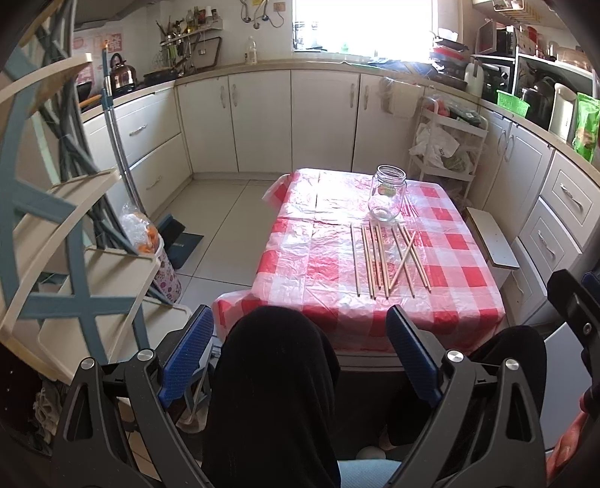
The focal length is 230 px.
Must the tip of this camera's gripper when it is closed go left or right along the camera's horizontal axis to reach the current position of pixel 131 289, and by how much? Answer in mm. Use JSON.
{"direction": "left", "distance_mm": 258}

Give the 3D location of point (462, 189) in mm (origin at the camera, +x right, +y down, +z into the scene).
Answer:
(981, -330, 1100)

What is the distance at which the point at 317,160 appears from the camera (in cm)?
135.7

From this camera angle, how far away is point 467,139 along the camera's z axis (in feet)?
2.971

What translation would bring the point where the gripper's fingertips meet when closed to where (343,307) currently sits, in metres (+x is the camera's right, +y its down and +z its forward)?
(0.071, 0.064, 0.221)

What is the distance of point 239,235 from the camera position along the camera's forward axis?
1.138 metres

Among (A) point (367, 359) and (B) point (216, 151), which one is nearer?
(A) point (367, 359)

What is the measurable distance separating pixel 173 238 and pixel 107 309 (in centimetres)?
78.9

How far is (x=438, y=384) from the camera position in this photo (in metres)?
0.058

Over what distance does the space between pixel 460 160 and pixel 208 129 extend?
4.896 ft

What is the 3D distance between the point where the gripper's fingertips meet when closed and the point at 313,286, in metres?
0.258

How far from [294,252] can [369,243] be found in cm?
15.8

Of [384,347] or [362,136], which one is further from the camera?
[362,136]

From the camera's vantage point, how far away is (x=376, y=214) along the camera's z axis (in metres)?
0.536

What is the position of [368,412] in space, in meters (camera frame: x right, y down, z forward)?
(0.215, 0.519, 0.551)

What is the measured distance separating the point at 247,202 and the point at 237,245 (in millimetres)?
366

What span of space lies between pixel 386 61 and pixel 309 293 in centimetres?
137.8

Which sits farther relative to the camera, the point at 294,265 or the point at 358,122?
the point at 358,122

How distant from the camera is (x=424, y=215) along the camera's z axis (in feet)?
1.801

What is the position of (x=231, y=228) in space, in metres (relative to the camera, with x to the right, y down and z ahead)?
(-0.354, -0.086, 1.180)

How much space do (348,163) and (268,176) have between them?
1.730ft

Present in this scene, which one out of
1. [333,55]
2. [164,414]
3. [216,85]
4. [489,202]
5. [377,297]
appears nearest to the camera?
[164,414]

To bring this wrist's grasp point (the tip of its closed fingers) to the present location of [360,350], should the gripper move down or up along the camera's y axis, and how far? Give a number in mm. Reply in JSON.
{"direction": "down", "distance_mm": 167}

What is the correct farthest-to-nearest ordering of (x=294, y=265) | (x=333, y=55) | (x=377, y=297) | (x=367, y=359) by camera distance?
(x=333, y=55) → (x=367, y=359) → (x=294, y=265) → (x=377, y=297)

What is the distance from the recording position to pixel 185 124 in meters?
1.256

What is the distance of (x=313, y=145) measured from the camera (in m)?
1.290

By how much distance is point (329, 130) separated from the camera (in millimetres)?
1206
